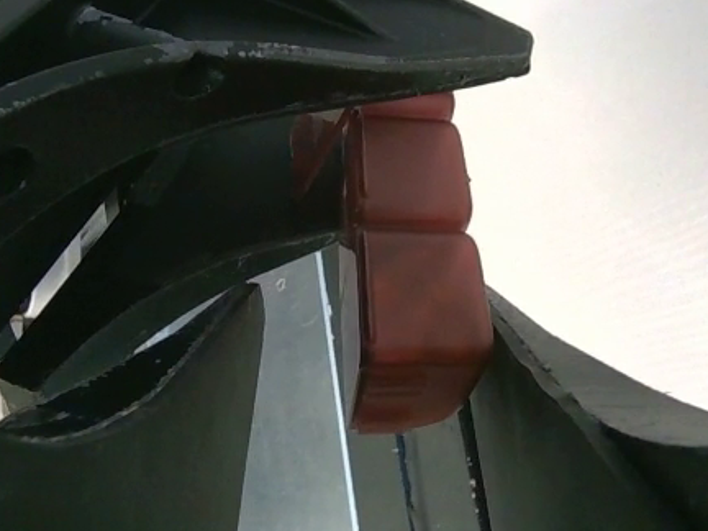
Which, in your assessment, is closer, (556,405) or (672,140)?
(556,405)

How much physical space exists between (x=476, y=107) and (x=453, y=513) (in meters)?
0.259

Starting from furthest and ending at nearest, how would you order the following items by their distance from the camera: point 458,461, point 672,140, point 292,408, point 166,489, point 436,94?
point 292,408
point 458,461
point 672,140
point 436,94
point 166,489

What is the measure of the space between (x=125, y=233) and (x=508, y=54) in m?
0.095

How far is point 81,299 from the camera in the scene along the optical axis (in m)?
0.139

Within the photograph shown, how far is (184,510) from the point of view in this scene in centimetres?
8.6

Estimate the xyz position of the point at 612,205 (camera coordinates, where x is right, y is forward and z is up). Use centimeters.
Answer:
(13.6, 33.2, 3.2)

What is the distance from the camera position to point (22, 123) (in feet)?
0.296

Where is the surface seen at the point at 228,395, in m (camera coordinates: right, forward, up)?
(-0.021, 0.111, -0.022)

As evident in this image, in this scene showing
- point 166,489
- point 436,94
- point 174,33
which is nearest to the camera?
point 166,489

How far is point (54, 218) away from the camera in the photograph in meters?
0.137

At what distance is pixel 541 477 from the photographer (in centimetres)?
8.4

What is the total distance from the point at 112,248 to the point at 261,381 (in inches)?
18.85

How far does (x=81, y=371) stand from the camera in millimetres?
141

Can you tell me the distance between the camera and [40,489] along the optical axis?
0.167 feet

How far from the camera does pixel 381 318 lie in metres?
0.114

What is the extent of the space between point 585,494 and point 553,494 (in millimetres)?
13

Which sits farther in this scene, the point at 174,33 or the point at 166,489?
the point at 174,33

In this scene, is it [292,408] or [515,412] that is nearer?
[515,412]

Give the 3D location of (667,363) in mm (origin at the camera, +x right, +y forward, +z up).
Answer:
(150, 305, -46)

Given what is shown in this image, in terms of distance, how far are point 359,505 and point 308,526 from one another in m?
0.078

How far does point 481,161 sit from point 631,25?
12.1 centimetres

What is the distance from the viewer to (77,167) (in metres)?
0.103
